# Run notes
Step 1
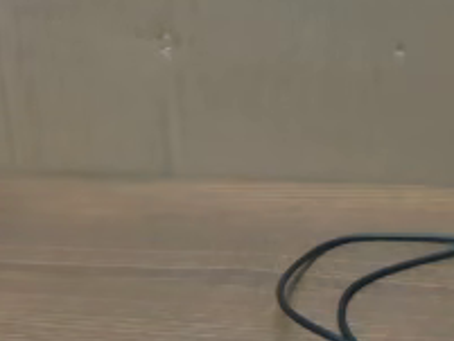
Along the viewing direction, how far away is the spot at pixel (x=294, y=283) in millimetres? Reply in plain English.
It's about 485 mm away.
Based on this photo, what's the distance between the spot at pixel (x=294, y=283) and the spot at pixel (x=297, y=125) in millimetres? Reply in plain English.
Roughly 177 mm in a straight line.
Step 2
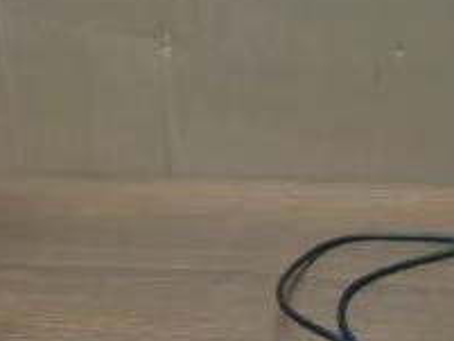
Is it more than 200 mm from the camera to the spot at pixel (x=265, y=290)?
yes
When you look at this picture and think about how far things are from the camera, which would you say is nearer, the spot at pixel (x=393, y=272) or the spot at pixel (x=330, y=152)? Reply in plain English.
The nearer one is the spot at pixel (x=393, y=272).
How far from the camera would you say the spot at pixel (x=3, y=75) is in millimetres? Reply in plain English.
Depth: 653 mm.
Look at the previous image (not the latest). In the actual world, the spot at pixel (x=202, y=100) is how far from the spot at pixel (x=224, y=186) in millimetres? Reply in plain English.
Roughly 75 mm.
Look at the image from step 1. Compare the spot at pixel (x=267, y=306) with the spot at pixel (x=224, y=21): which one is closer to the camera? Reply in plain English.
The spot at pixel (x=267, y=306), it seems.
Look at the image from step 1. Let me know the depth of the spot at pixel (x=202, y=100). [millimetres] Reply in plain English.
Roughly 628 mm from the viewpoint.
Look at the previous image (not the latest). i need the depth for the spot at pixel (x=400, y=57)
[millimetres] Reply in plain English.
I'd estimate 582 mm.
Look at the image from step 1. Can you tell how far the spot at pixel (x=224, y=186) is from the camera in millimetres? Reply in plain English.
Roughly 632 mm from the viewpoint.
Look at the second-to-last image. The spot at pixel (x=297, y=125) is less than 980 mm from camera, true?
yes
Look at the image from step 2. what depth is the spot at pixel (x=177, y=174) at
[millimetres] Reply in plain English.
It's roughly 659 mm from the lens.
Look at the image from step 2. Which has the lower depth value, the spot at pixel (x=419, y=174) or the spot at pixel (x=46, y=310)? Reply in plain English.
Going with the spot at pixel (x=46, y=310).
